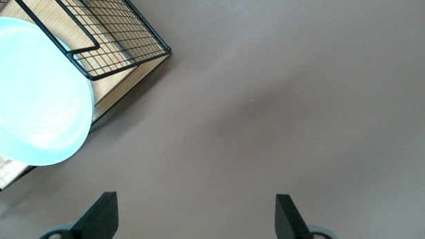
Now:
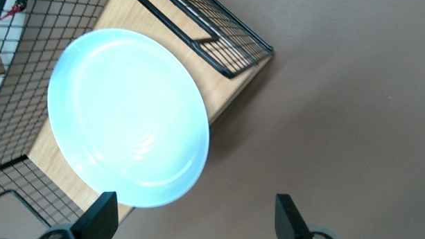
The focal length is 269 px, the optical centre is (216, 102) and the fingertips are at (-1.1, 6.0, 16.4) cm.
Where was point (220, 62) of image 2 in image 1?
[88, 68]
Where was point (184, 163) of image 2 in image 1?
[75, 133]
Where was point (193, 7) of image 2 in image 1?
[91, 13]
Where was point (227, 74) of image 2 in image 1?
[90, 77]
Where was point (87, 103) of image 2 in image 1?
out of view
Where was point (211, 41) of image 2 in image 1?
[91, 50]
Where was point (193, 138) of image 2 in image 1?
[81, 115]
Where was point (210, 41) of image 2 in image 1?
[89, 50]
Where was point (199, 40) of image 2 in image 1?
[76, 50]
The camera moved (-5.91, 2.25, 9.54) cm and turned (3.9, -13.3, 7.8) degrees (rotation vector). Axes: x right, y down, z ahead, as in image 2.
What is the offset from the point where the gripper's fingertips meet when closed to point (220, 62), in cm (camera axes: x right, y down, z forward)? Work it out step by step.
Same point in image 1: (88, 68)
Lens distortion: small
Corrected for the turn = (88, 68) rotated by (-3.9, 13.3, -7.8) degrees = (156, 101)
Disparity in x = 156 - 220 = -64 px
Pixels from centre = 156 - 216 = -60 px
Depth = (focal length × move right - pixels from centre × move ahead) / disparity = (269 × (-5.91) - (-60) × 9.54) / (-64) = (-1589.79 - (-572.4)) / (-64) = -1017.39 / (-64) = 15.9 cm
Right of the camera = (x - centre x) × depth / focal length = (220 - 216) × 15.9 / 269 = 0.2 cm
Down from the camera = (y - centre y) × depth / focal length = (62 - 102) × 15.9 / 269 = -2.4 cm
From the fingertips = (right, down, depth) - fingertips = (0.2, -2.4, 15.9) - (-1.1, 6.0, 16.4) = (1.3, -8.4, -0.5) cm
Would closing now pinch that exact spot? no
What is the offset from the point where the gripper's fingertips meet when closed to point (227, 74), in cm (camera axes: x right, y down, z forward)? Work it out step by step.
Same point in image 1: (90, 77)
Lens distortion: small
Corrected for the turn = (90, 77) rotated by (-3.9, 13.3, -7.8) degrees = (159, 109)
Disparity in x = 159 - 227 = -68 px
Pixels from centre = 159 - 216 = -57 px
Depth = (focal length × move right - pixels from centre × move ahead) / disparity = (269 × (-5.91) - (-57) × 9.54) / (-68) = (-1589.79 - (-543.78)) / (-68) = -1046.01 / (-68) = 15.4 cm
Right of the camera = (x - centre x) × depth / focal length = (227 - 216) × 15.4 / 269 = 0.6 cm
Down from the camera = (y - centre y) × depth / focal length = (74 - 102) × 15.4 / 269 = -1.6 cm
From the fingertips = (right, down, depth) - fingertips = (0.6, -1.6, 15.4) - (-1.1, 6.0, 16.4) = (1.7, -7.6, -1.0) cm
Would closing now pinch that exact spot? no
